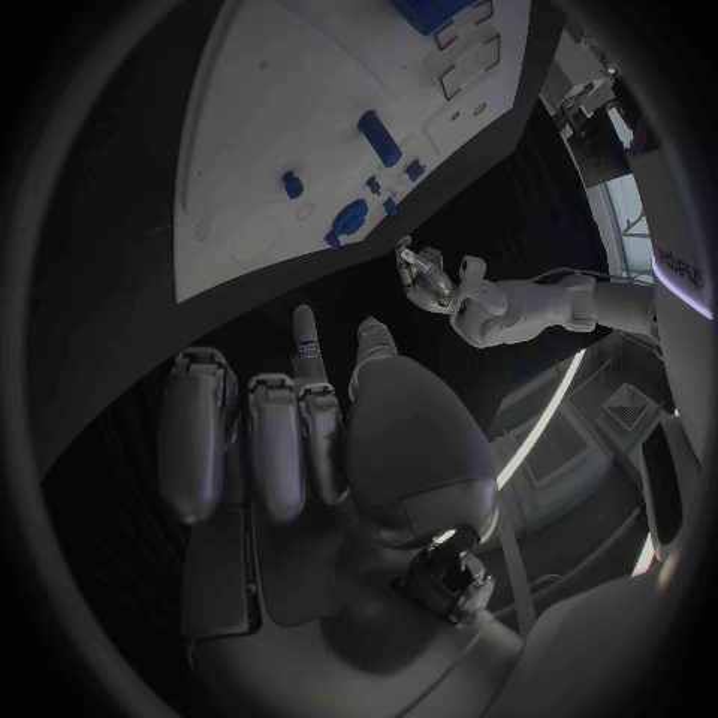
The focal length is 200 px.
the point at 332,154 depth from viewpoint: 13.2 centimetres
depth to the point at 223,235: 14.5 centimetres
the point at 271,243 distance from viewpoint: 21.2 centimetres
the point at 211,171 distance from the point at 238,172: 1.9 centimetres
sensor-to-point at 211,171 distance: 7.7 centimetres
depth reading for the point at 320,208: 21.9 centimetres
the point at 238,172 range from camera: 9.2 centimetres
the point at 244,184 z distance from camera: 10.3 centimetres
